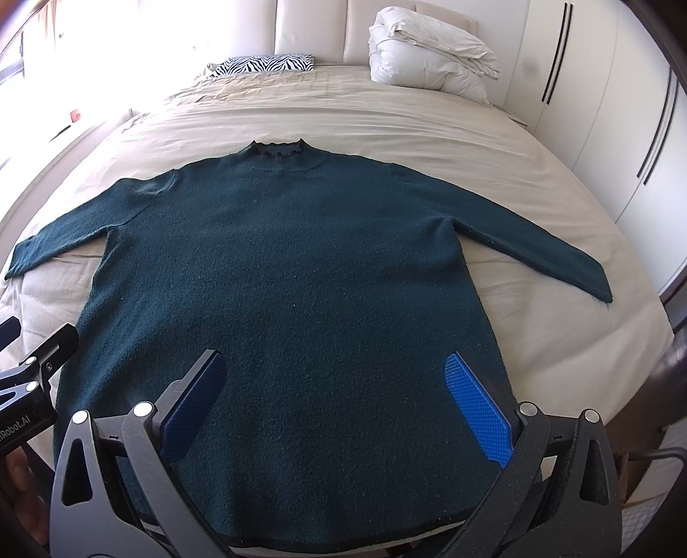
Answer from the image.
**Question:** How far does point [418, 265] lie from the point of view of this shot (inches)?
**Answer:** Roughly 11.5 inches.

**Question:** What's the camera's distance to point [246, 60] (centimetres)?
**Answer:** I'd estimate 112.4 centimetres.

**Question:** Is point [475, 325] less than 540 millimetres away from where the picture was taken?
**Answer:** Yes

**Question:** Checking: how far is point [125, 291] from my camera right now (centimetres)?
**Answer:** I'd estimate 24.9 centimetres.

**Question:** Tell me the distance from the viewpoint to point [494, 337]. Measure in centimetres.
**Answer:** About 23.7 centimetres.

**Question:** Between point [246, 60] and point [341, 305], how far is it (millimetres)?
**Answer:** Just about 1683 millimetres.

